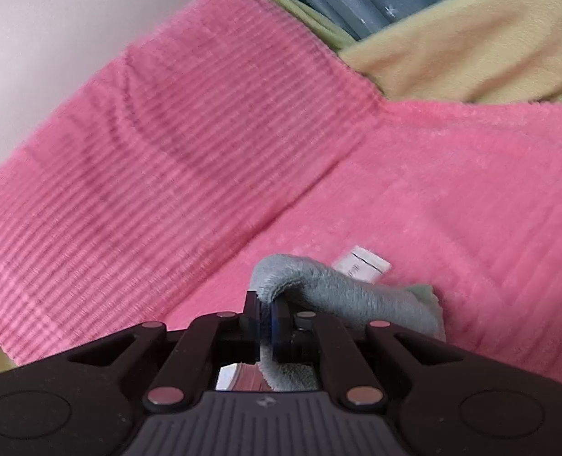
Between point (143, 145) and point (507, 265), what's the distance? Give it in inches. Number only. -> 20.0
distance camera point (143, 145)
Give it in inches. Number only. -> 19.7
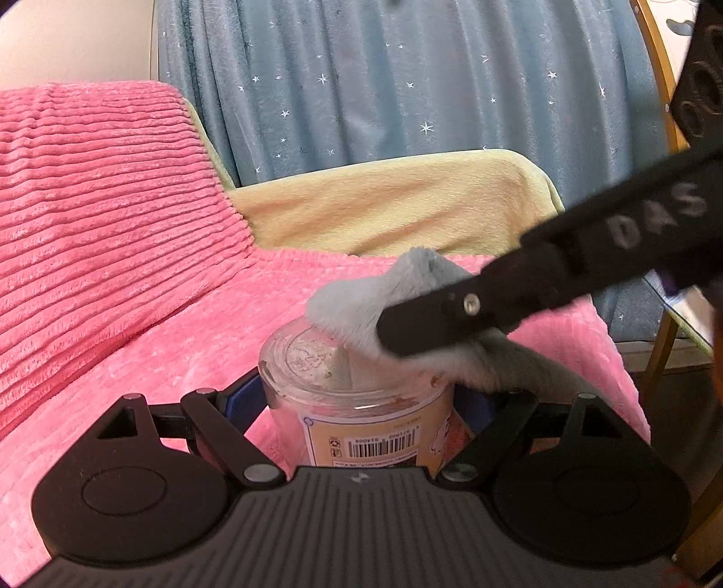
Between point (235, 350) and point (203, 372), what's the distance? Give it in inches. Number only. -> 1.6
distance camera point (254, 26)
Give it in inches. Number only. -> 22.0
